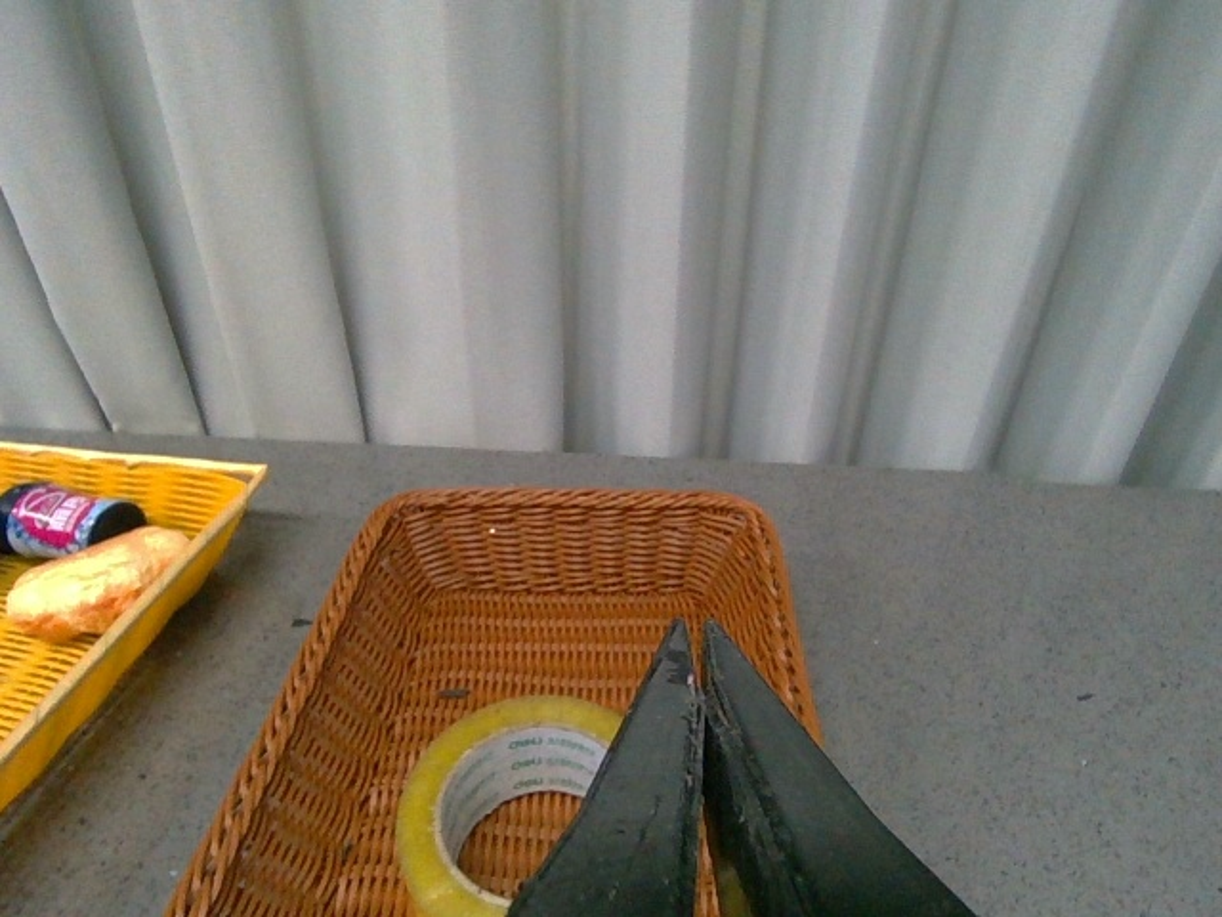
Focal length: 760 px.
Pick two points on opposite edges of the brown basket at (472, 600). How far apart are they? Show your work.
Actual size ~ 29.1 cm
Edges: (236, 780), (778, 542)
Size in pixels = sqrt((778 - 236)**2 + (780 - 542)**2) = 592 px
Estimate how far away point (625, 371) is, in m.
0.624
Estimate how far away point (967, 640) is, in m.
0.472
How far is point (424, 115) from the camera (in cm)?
51.5
